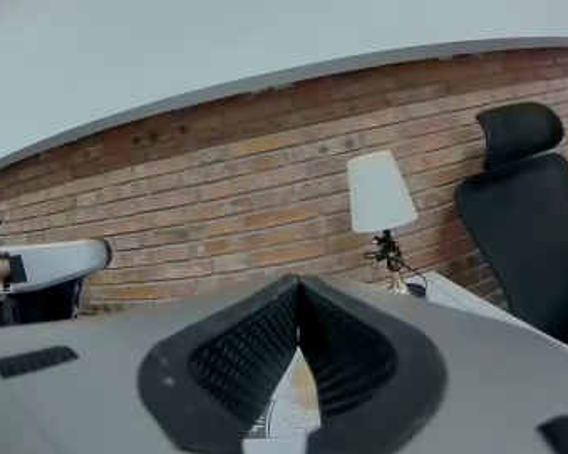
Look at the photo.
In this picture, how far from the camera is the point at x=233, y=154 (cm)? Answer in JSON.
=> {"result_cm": 78.2}
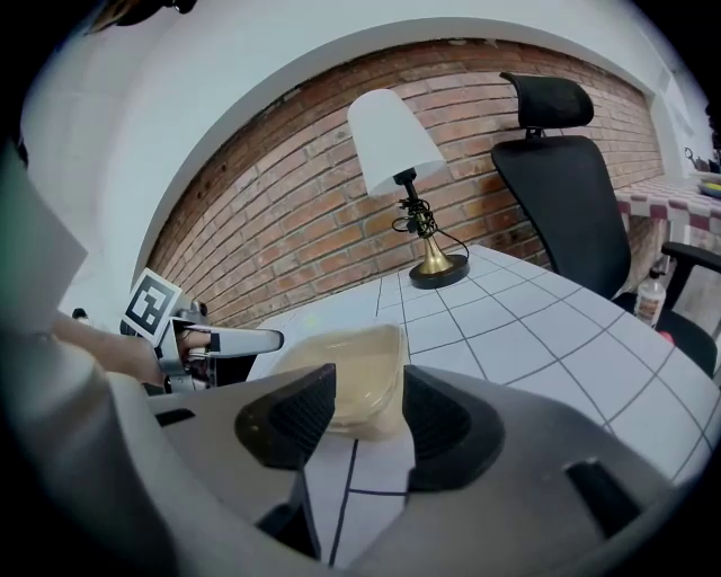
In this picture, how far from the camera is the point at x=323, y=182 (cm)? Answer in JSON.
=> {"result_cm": 46.5}
